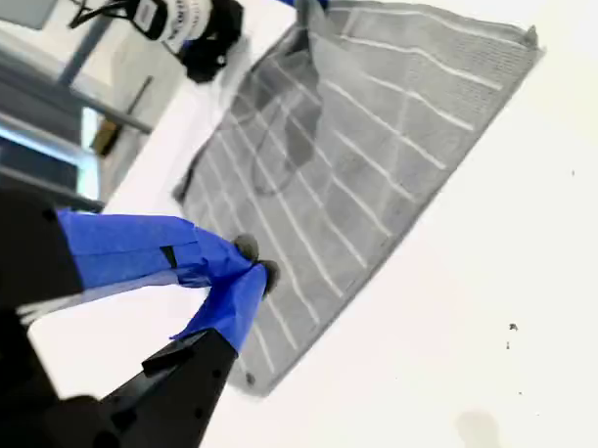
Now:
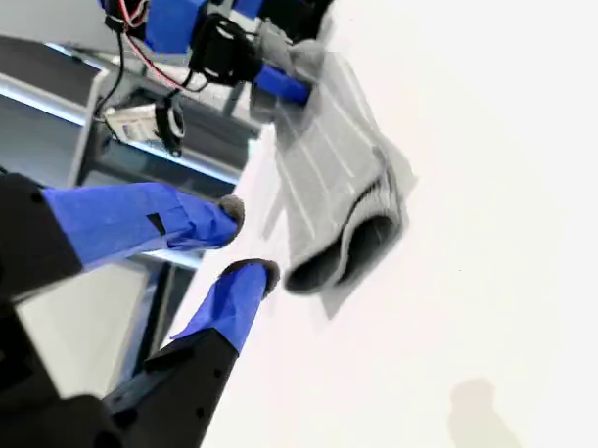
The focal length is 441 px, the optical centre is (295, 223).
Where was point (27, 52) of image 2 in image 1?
out of view
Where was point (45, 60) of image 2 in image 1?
out of view
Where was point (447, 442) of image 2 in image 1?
out of view
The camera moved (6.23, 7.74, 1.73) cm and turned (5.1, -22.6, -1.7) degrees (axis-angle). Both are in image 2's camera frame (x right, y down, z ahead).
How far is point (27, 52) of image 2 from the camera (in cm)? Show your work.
Match in image 1: out of view, so can't triangulate
Depth ≈ 189.5 cm
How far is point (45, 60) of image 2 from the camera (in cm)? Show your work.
Match in image 1: out of view, so can't triangulate
Depth ≈ 193.1 cm
